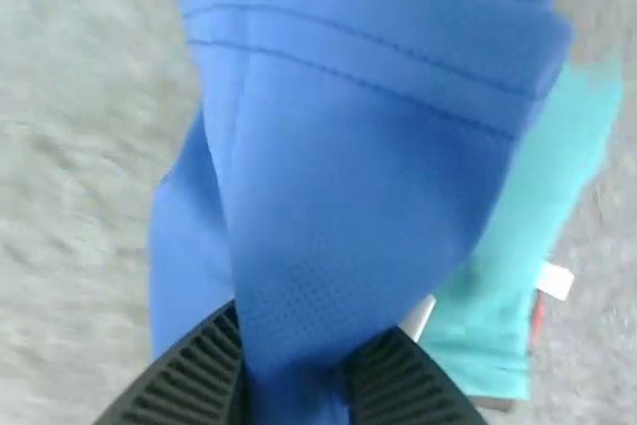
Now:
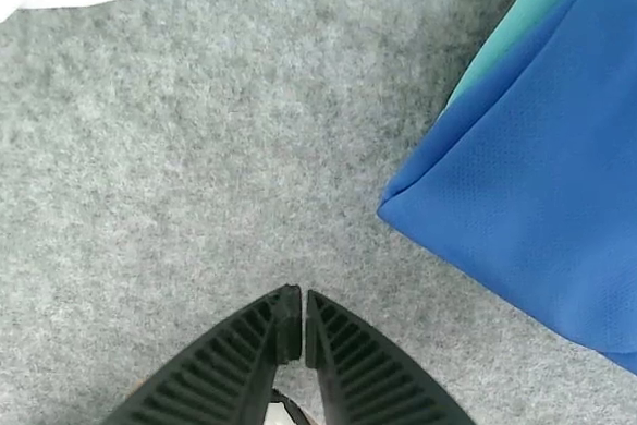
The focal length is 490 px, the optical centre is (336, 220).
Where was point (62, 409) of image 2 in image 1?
out of view
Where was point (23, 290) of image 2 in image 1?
out of view
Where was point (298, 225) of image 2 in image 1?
hidden
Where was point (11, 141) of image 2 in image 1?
out of view
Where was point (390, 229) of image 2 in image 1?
hidden
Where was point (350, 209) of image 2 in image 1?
hidden
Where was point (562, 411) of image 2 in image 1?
out of view
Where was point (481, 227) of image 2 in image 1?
hidden
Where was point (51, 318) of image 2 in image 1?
out of view
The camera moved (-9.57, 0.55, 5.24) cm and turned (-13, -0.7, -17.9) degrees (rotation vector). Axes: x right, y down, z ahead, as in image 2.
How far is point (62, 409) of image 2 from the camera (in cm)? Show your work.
In image 1: out of view, so can't triangulate
Estimated depth ≈ 26.5 cm
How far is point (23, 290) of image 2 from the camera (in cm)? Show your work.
In image 1: out of view, so can't triangulate
Estimated depth ≈ 23.9 cm
